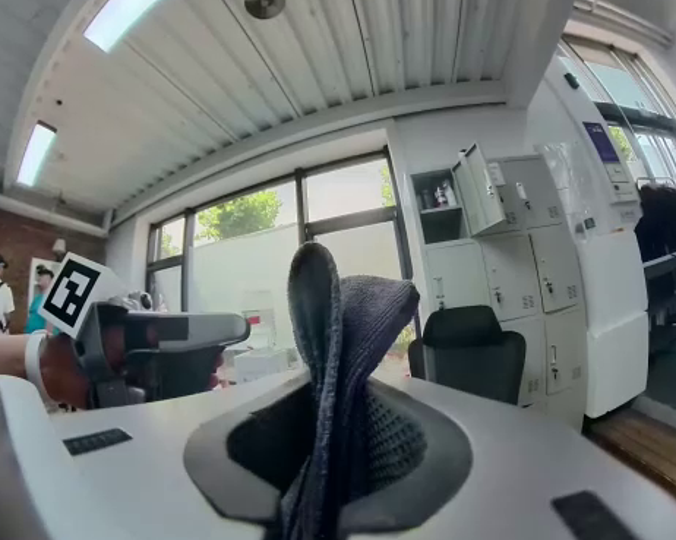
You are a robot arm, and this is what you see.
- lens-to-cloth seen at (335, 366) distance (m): 0.09
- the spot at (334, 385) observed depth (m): 0.09
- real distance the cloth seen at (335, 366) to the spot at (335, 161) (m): 2.46
